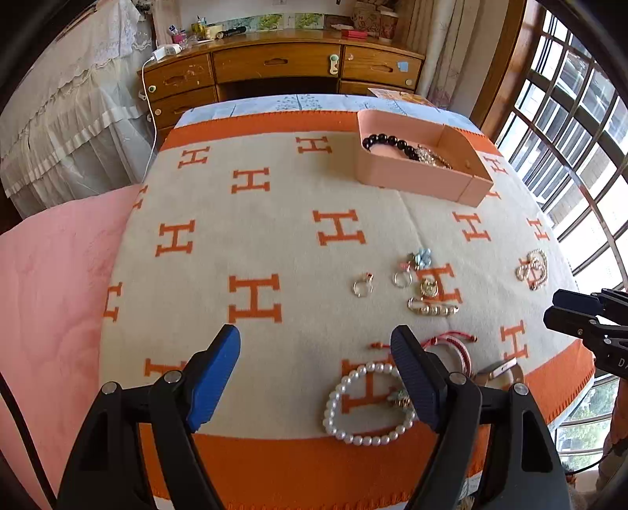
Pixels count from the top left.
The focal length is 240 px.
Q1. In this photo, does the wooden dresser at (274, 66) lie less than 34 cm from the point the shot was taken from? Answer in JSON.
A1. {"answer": false}

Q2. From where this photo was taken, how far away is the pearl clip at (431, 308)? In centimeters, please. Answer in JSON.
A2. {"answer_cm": 19.8}

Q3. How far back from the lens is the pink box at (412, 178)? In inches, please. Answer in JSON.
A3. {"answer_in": 9.9}

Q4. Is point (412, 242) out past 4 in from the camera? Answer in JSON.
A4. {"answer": true}

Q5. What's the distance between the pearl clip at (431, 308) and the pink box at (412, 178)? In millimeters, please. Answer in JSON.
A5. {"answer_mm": 150}

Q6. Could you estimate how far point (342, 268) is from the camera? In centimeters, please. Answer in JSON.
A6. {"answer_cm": 21.7}

